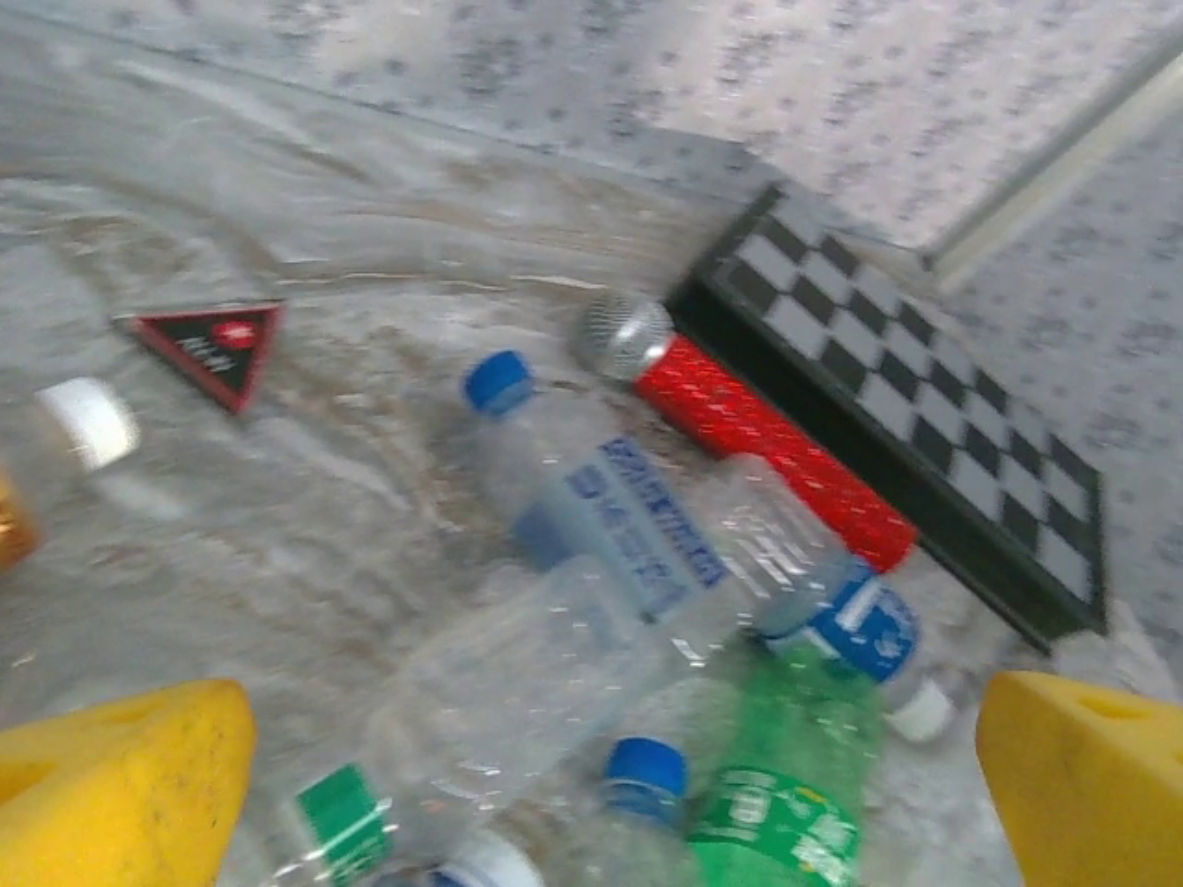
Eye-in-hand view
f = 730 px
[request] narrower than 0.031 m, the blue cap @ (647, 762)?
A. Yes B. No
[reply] A
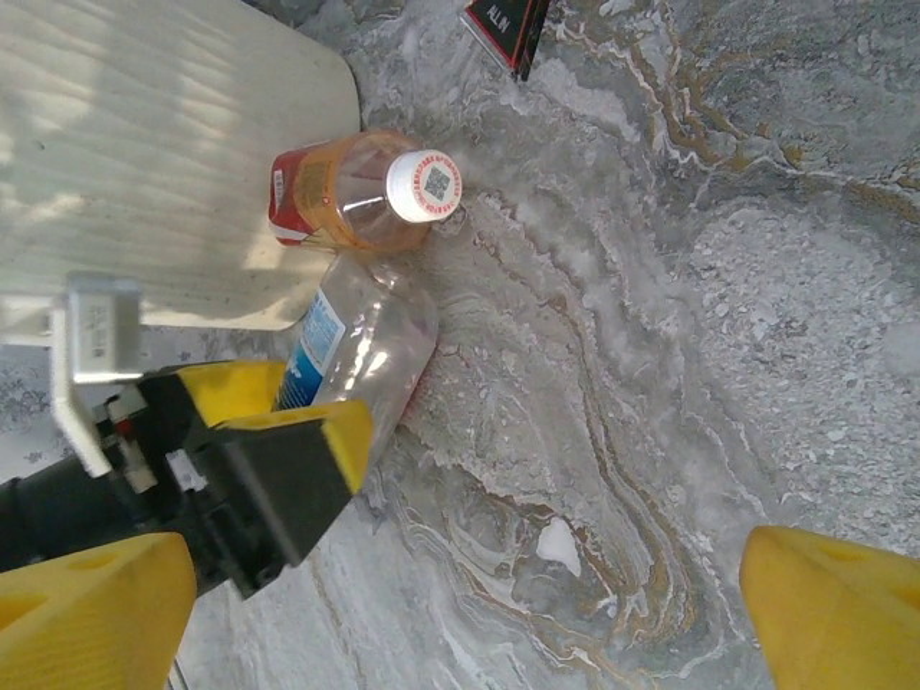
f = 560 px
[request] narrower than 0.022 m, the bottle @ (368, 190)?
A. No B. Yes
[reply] A
